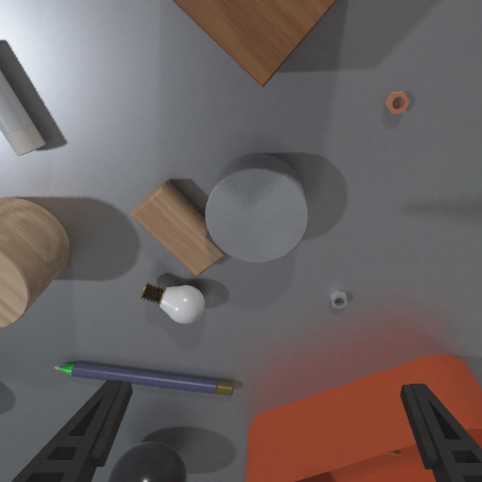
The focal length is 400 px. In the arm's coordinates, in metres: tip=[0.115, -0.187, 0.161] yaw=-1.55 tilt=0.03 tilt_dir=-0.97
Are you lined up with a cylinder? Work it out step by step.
Cylinder: pixel (257, 209)
Where the gripper would land: (265, 228)
Offset right in the picture: about -0.004 m
Offset up in the picture: about 0.010 m
Picture right, in the arm's axes = (cos(yaw), sin(yaw)) = (cos(-1.55), sin(-1.55)) = (0.021, -1.000)
Picture up, in the arm's axes = (-sin(yaw), cos(yaw)) = (1.000, 0.021)
Move = offset right * picture right + offset up * picture up = -0.004 * (0.021, -1.000) + 0.010 * (1.000, 0.021) = (0.010, 0.004) m
Target = tip + move = (0.115, -0.187) + (0.010, 0.004) = (0.125, -0.183) m
Length of the move = sqrt(0.010^2 + 0.004^2) = 0.011 m
Lined up (within 0.02 m)? 0.011 < 0.02, so yes
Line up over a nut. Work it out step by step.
Nut: pixel (341, 301)
Where the gripper would land: (265, 228)
Offset right in the picture: about 0.050 m
Offset up in the picture: about -0.063 m
Picture right, in the arm's axes = (cos(yaw), sin(yaw)) = (cos(-1.55), sin(-1.55)) = (0.021, -1.000)
Picture up, in the arm's axes = (-sin(yaw), cos(yaw)) = (1.000, 0.021)
Move = offset right * picture right + offset up * picture up = 0.050 * (0.021, -1.000) + (-0.063) * (1.000, 0.021) = (-0.062, -0.051) m
Target = tip + move = (0.115, -0.187) + (-0.062, -0.051) = (0.053, -0.238) m
Length of the move = sqrt((-0.062)^2 + (-0.051)^2) = 0.080 m
Lined up already (within 0.02 m)? 0.080 >= 0.02, so no
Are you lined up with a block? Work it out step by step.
Block: pixel (178, 228)
Where the gripper would land: (265, 228)
Offset right in the picture: about -0.046 m
Offset up in the picture: about -0.006 m
Picture right, in the arm's axes = (cos(yaw), sin(yaw)) = (cos(-1.55), sin(-1.55)) = (0.021, -1.000)
Picture up, in the arm's axes = (-sin(yaw), cos(yaw)) = (1.000, 0.021)
Move = offset right * picture right + offset up * picture up = -0.046 * (0.021, -1.000) + (-0.006) * (1.000, 0.021) = (-0.007, 0.046) m
Target = tip + move = (0.115, -0.187) + (-0.007, 0.046) = (0.108, -0.141) m
Length of the move = sqrt((-0.007)^2 + 0.046^2) = 0.047 m
Lined up (within 0.02 m)? 0.047 >= 0.02, so no
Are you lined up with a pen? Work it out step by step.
Pen: pixel (148, 379)
Where the gripper would land: (265, 228)
Offset right in the picture: about -0.078 m
Offset up in the picture: about -0.123 m
Picture right, in the arm's axes = (cos(yaw), sin(yaw)) = (cos(-1.55), sin(-1.55)) = (0.021, -1.000)
Picture up, in the arm's axes = (-sin(yaw), cos(yaw)) = (1.000, 0.021)
Move = offset right * picture right + offset up * picture up = -0.078 * (0.021, -1.000) + (-0.123) * (1.000, 0.021) = (-0.125, 0.075) m
Target = tip + move = (0.115, -0.187) + (-0.125, 0.075) = (-0.010, -0.112) m
Length of the move = sqrt((-0.125)^2 + 0.075^2) = 0.146 m
Lined up (within 0.02 m)? 0.146 >= 0.02, so no
